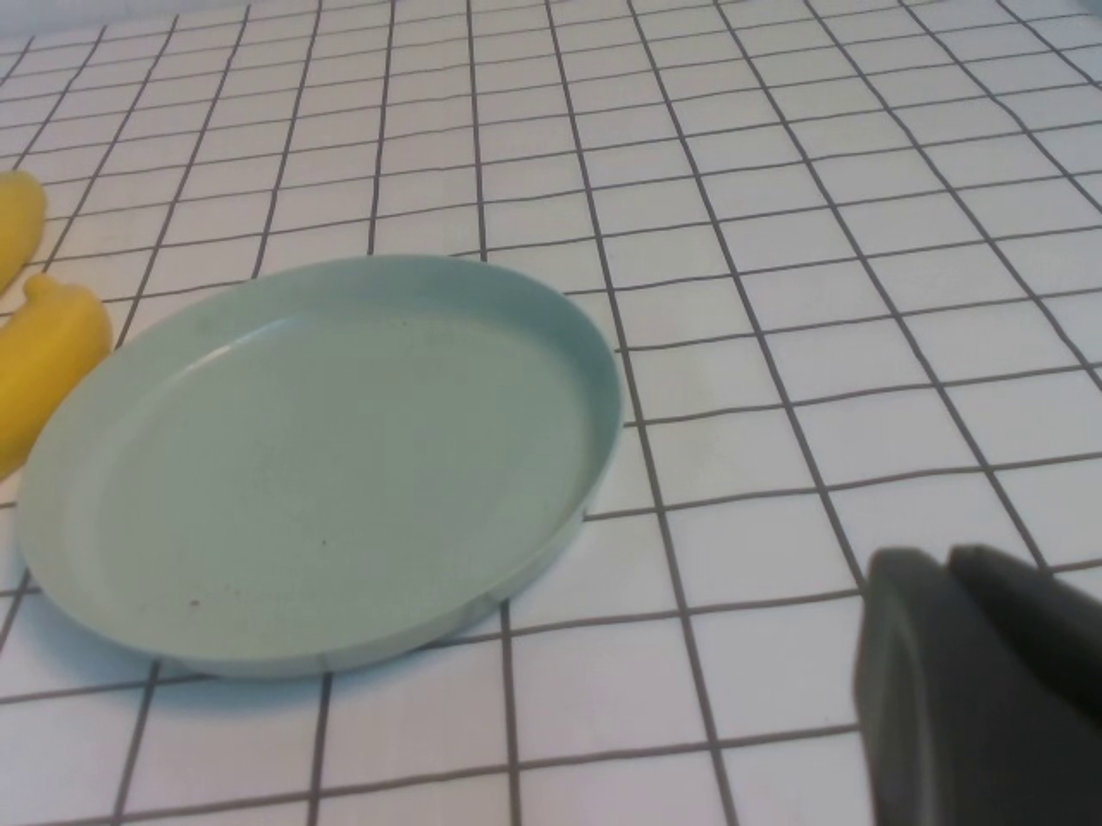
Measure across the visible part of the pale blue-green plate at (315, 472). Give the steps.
True size ≈ 18.6 cm
Edge pixels: (32, 571), (614, 366)
Size in pixels = sqrt((614 - 32)^2 + (571 - 366)^2) = 617 px
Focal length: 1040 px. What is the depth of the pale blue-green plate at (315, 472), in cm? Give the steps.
Distance = focal length * true size / size in pixels = 1040 * 18.6 / 617 = 31.4 cm
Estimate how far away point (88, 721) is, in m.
0.279
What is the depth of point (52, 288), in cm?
40.5
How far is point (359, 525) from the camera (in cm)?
32.0
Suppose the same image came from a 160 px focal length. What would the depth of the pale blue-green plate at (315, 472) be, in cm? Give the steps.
Distance = focal length * true size / size in pixels = 160 * 18.6 / 617 = 4.8 cm
